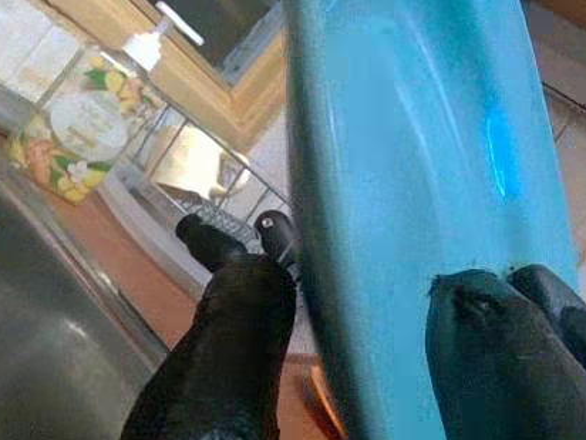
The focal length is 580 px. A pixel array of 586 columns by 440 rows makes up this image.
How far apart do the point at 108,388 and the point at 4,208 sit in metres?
0.15

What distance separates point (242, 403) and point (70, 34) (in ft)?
1.89

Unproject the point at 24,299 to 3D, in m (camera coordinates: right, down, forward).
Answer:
(-0.175, 0.053, 0.378)

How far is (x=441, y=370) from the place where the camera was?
87 millimetres

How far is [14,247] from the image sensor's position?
39.0 cm

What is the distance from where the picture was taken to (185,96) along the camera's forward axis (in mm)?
746

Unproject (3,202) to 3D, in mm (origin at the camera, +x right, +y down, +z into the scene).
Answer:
(-200, -11, 402)

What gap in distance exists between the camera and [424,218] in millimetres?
172

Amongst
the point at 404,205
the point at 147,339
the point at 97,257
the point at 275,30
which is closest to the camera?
the point at 404,205

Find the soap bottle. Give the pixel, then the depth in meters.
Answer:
[76,126], 0.472 meters

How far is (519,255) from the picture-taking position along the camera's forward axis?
0.734ft

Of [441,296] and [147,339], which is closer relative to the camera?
[441,296]

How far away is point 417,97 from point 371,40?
0.03 m

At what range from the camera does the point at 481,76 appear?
0.698ft

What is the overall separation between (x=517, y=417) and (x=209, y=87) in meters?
0.77

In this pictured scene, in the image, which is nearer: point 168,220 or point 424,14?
point 424,14

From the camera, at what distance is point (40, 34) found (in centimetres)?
54.1

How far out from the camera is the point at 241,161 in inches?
26.52
